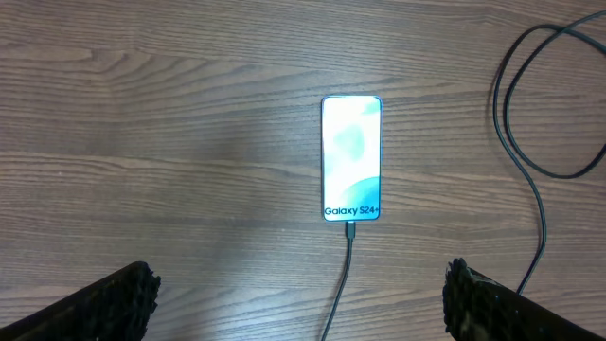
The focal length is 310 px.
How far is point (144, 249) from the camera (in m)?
0.380
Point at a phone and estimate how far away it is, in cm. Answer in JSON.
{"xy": [350, 112], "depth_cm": 38.4}
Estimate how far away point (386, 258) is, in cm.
41.6
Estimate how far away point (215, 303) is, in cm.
39.6
